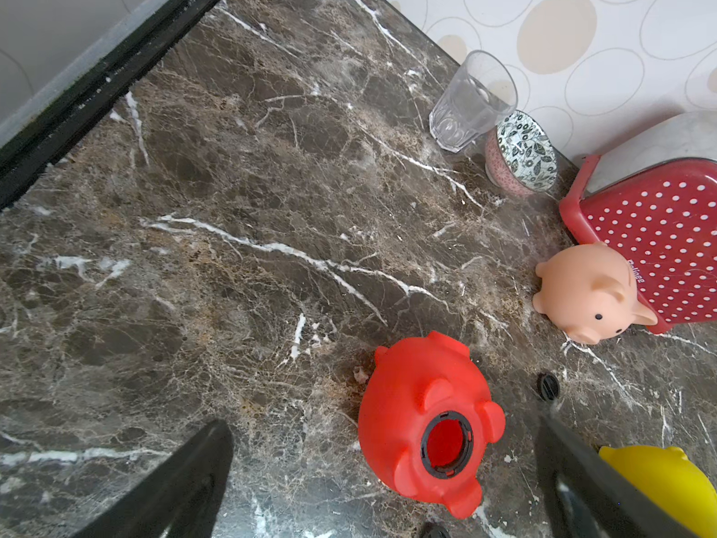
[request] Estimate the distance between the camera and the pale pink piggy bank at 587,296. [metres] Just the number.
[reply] 0.359
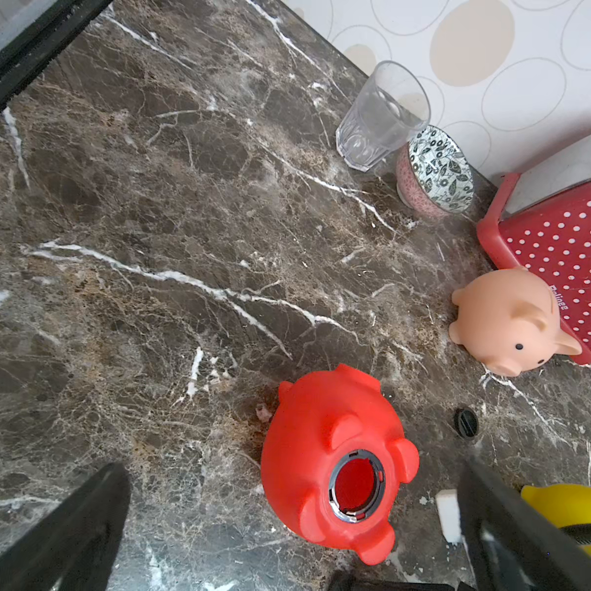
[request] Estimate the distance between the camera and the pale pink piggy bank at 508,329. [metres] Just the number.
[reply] 0.362
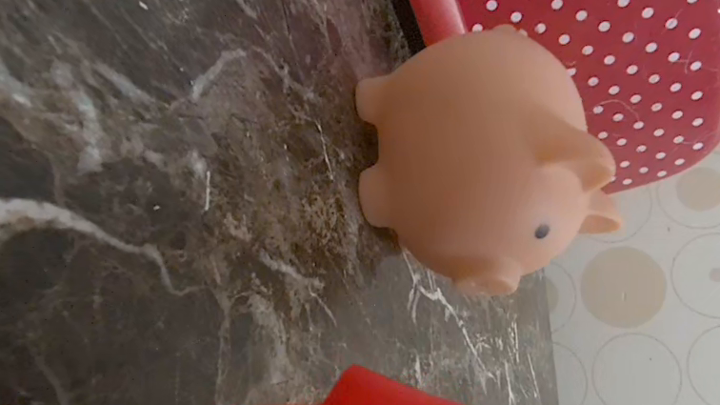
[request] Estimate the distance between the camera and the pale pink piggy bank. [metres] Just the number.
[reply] 0.276
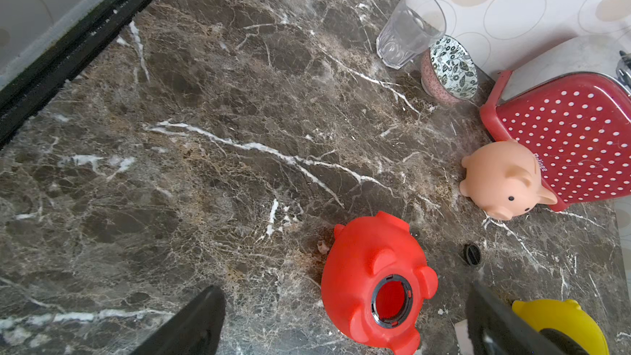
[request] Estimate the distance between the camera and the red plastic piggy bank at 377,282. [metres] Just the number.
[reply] 0.217
